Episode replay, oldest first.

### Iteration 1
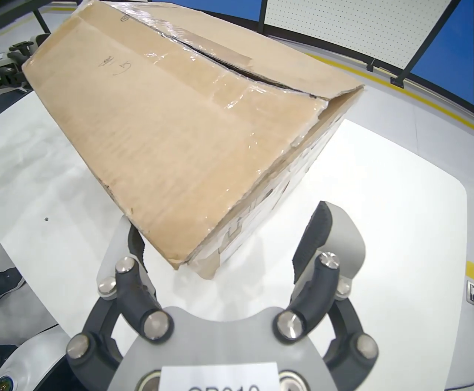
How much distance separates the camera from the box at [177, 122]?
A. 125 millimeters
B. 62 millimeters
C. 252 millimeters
A.
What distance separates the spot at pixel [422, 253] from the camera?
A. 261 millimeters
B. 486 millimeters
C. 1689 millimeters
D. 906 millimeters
A.
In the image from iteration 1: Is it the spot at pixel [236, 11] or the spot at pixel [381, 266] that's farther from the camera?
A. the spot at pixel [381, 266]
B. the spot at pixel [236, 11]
B.
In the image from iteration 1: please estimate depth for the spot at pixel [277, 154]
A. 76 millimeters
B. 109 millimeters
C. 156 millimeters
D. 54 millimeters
B.

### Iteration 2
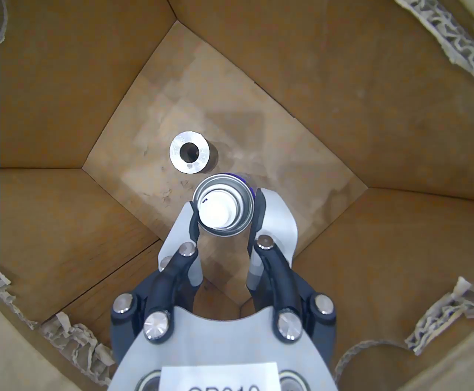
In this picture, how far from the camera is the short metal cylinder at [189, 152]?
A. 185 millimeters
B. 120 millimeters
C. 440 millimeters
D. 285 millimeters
A.

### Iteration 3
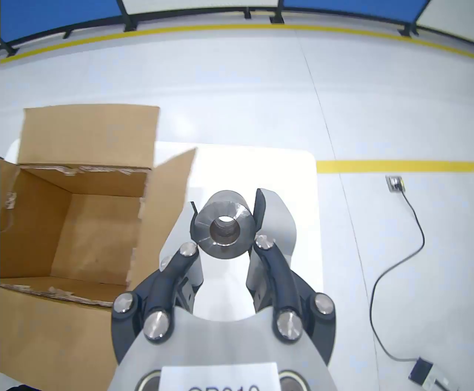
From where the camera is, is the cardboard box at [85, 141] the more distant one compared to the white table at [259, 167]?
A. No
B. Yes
A.

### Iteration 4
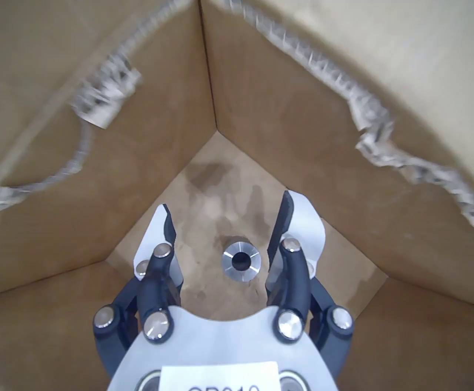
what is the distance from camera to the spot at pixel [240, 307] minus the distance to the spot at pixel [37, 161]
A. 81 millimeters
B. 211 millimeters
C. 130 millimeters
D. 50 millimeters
C.
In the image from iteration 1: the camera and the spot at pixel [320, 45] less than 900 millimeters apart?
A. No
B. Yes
A.
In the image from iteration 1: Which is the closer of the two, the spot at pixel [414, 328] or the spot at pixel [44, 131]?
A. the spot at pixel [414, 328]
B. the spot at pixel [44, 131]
A.
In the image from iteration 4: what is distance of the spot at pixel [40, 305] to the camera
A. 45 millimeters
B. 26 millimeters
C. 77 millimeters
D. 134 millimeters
D.
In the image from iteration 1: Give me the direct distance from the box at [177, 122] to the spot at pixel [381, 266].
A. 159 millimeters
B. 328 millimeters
B.
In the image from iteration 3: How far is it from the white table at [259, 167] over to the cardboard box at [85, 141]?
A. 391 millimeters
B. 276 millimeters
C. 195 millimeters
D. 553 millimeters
A.
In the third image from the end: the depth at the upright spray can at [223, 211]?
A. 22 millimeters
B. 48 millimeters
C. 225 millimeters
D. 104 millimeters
D.
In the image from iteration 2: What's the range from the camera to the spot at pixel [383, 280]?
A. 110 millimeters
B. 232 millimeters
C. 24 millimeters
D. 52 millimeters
A.
